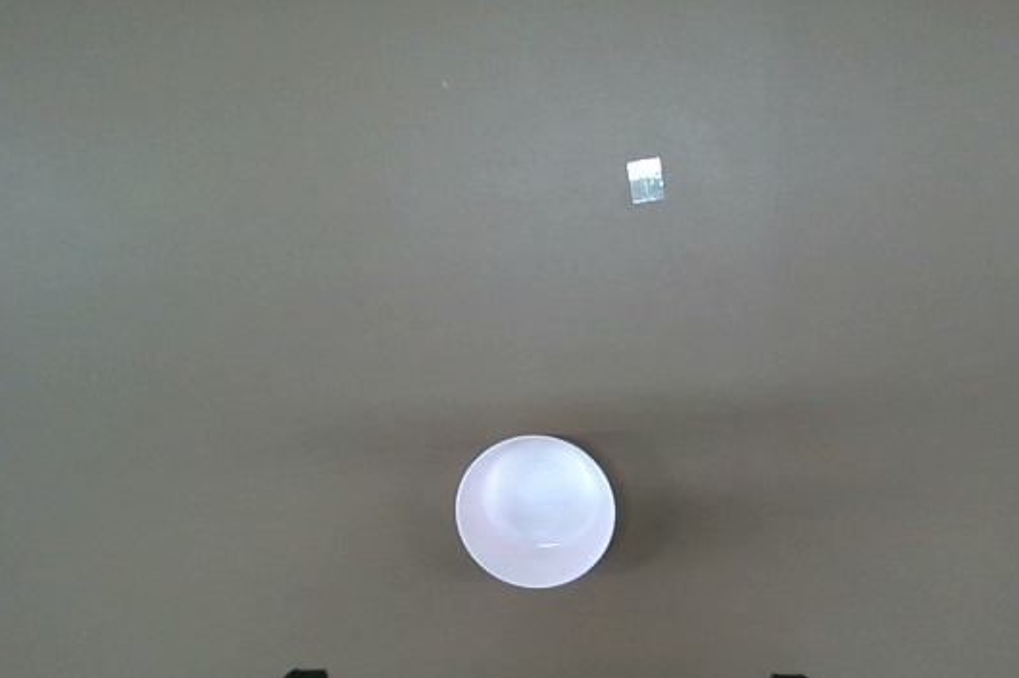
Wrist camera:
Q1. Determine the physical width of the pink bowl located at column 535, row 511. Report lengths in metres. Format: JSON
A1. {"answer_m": 0.124}

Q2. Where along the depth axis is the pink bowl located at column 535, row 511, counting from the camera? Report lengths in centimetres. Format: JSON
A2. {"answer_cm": 60.2}

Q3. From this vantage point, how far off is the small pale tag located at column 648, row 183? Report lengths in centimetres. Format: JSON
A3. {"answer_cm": 55.2}

